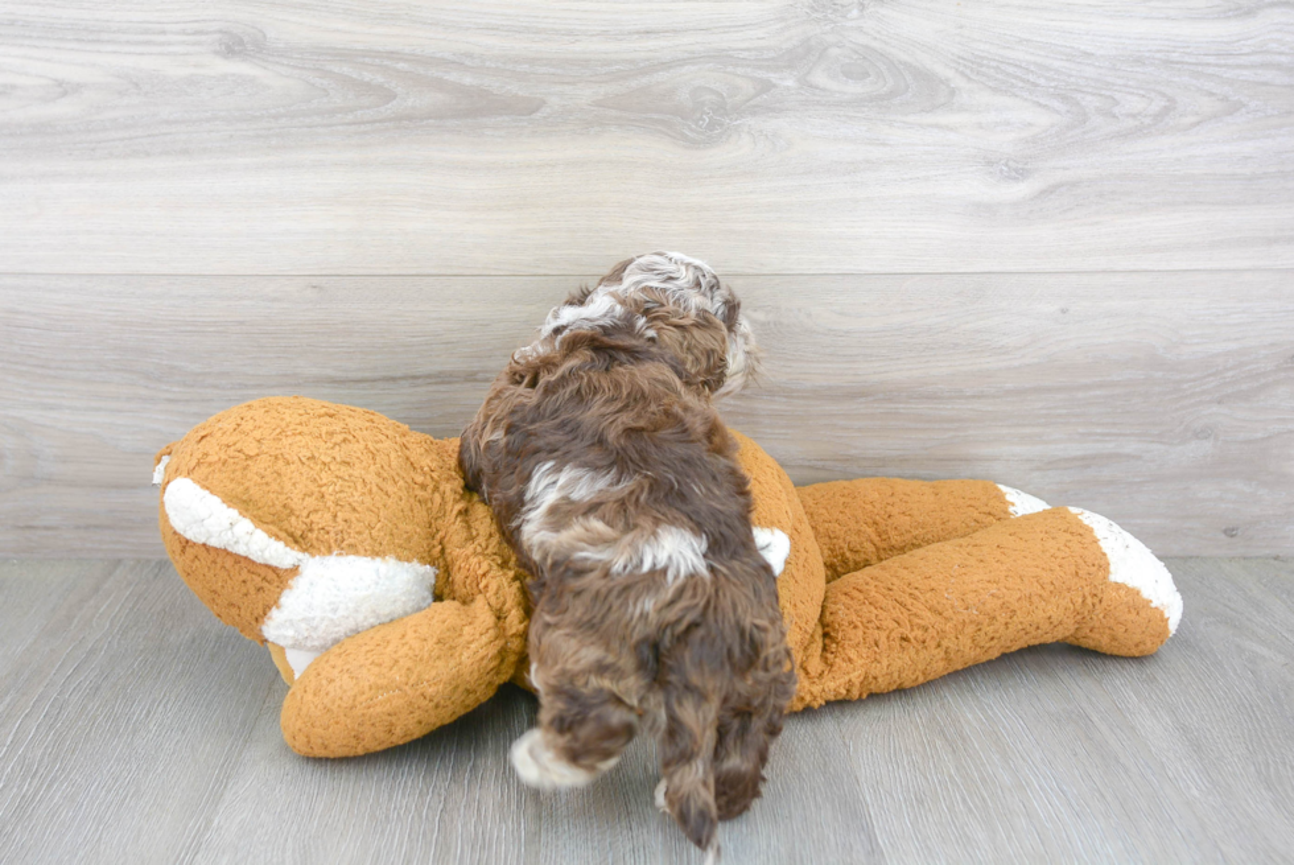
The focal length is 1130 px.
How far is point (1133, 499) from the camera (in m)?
1.063
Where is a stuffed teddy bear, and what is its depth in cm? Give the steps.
Location: (454, 588)
Opposite edges: (169, 548), (1175, 596)
Apparent size = √((1175 - 169)² + (596 - 548)²) = 1007 px
Physical size ≈ 73.0 cm
Distance = focal length × physical size / apparent size = 1130 × 73.0 / 1007 = 81.9 cm
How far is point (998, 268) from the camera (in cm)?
98.7
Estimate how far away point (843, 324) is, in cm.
99.9
